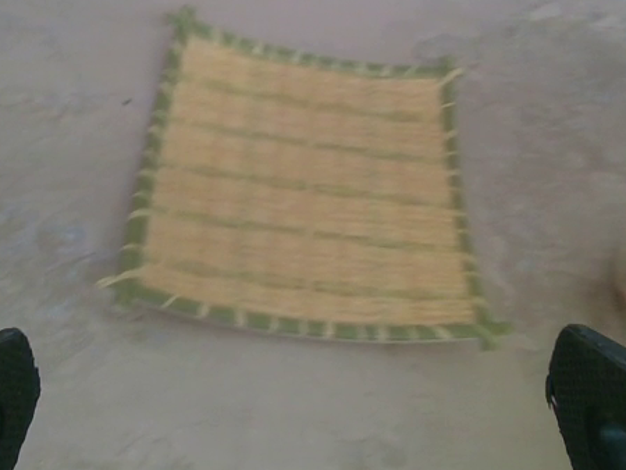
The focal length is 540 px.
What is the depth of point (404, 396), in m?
0.296
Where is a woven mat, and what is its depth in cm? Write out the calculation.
Location: (305, 205)
Endpoints: (144, 154), (464, 219)
Span in pixels = √((464 - 144)² + (219 - 154)²) = 327 px
Physical span ≈ 21.2 cm
Distance from the camera = focal length × physical span / span in pixels = 540 × 21.2 / 327 = 35.0 cm
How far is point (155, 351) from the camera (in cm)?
28.3
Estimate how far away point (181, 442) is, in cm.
26.2
